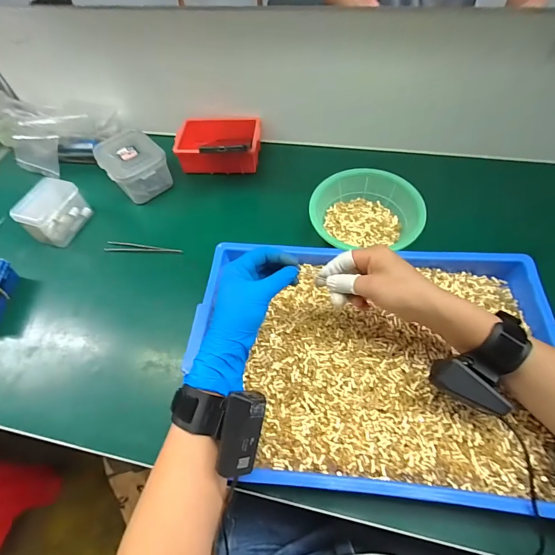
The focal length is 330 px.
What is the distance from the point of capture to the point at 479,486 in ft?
1.06

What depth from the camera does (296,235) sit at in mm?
619

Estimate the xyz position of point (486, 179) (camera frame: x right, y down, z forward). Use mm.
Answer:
(461, -215, 729)

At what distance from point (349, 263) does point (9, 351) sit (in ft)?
1.54

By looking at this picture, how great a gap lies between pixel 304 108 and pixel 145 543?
0.87 m

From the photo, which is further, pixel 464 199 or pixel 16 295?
pixel 464 199

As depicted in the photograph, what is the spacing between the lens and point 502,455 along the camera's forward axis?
0.33m

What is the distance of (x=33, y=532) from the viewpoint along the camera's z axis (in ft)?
3.30

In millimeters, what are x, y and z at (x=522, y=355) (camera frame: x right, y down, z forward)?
(223, 71, 301)

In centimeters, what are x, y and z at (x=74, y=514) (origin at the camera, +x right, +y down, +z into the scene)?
(-64.2, 75.2, 105.1)

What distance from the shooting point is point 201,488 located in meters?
0.28

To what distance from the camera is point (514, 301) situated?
0.44 metres

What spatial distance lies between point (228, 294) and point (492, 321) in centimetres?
25.4

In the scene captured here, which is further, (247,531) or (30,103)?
(30,103)

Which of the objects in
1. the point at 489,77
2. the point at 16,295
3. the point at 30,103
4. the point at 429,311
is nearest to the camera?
the point at 429,311

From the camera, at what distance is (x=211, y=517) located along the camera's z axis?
0.952 ft

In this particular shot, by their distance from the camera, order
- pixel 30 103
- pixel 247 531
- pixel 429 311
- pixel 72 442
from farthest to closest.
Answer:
pixel 30 103 → pixel 247 531 → pixel 72 442 → pixel 429 311

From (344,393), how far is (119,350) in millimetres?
302

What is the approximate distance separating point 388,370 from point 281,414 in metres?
0.13

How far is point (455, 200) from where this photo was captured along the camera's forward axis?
33.18 inches

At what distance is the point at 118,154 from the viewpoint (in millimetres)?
576

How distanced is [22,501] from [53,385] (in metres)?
0.91
